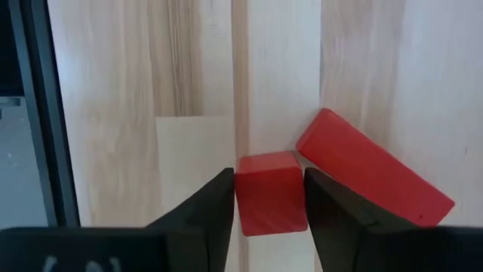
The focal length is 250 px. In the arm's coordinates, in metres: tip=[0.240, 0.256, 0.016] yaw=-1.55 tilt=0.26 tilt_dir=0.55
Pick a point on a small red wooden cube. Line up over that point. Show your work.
Small red wooden cube: pixel (269, 192)
Spot straight below the gripper: (268, 179)
Error right in the image ~ 0.001 m
Error up in the image ~ -0.002 m
Image right, in the arm's axes = (cos(yaw), sin(yaw)) = (cos(-1.55), sin(-1.55)) = (0.021, -1.000)
Image up, in the arm's axes = (-sin(yaw), cos(yaw)) = (1.000, 0.021)
Move = error right * image right + error up * image up = 0.001 * (0.021, -1.000) + (-0.002) * (1.000, 0.021) = (-0.002, -0.001) m
New position = tip + move = (0.240, 0.256) + (-0.002, -0.001) = (0.238, 0.255) m
Length of the move = sqrt((-0.002)**2 + (-0.001)**2) = 0.002 m
Already lined up (within 0.02 m)? 0.002 < 0.02, so yes
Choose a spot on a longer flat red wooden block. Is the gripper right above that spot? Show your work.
Longer flat red wooden block: pixel (374, 177)
Spot straight below the gripper: (268, 179)
Error right in the image ~ 0.048 m
Error up in the image ~ 0.001 m
Image right, in the arm's axes = (cos(yaw), sin(yaw)) = (cos(-1.55), sin(-1.55)) = (0.021, -1.000)
Image up, in the arm's axes = (-sin(yaw), cos(yaw)) = (1.000, 0.021)
Move = error right * image right + error up * image up = 0.048 * (0.021, -1.000) + 0.001 * (1.000, 0.021) = (0.002, -0.048) m
New position = tip + move = (0.240, 0.256) + (0.002, -0.048) = (0.242, 0.208) m
Length of the move = sqrt(0.002**2 + (-0.048)**2) = 0.048 m
Lined up (within 0.02 m)? 0.048 >= 0.02, so no
